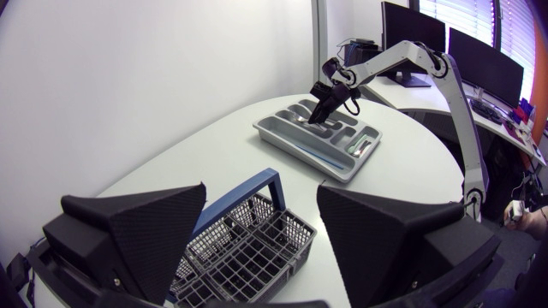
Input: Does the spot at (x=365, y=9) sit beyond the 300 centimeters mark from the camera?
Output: no
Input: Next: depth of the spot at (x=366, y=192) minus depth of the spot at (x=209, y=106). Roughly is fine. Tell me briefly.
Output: Estimated -35 centimeters.
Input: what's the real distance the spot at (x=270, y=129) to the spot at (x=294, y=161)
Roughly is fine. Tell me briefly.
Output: Around 18 centimeters.
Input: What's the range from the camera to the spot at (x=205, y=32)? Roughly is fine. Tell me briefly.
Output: 64 centimeters.
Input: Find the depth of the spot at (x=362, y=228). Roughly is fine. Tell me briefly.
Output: Around 6 centimeters.
